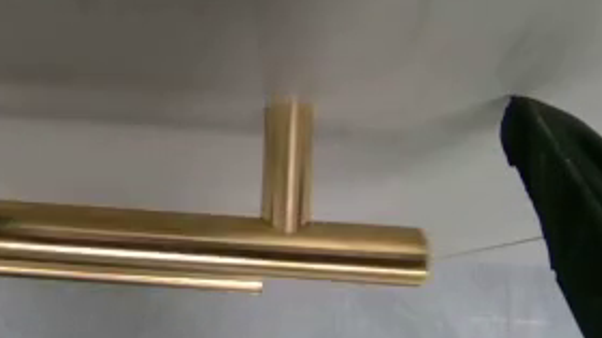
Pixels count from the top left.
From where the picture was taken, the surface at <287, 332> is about 0.561 m away.
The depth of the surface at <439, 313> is 0.586 m.
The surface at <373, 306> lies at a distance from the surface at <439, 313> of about 0.053 m.
